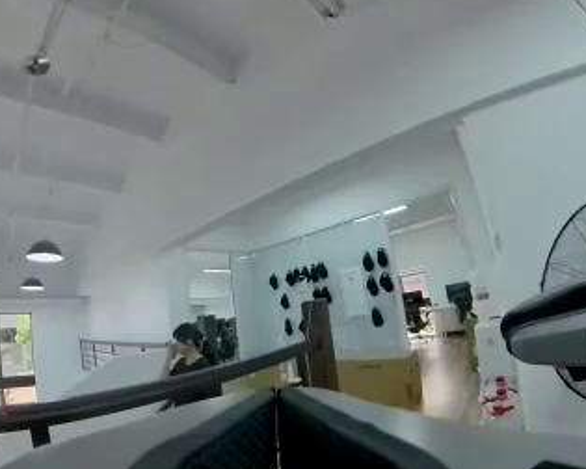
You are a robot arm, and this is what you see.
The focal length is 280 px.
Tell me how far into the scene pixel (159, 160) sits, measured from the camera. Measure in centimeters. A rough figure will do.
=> 340
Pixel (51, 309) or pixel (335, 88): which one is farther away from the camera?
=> pixel (51, 309)
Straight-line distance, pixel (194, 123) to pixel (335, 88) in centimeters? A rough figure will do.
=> 179
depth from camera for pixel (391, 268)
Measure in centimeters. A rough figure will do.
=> 343
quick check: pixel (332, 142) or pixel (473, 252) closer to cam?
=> pixel (332, 142)
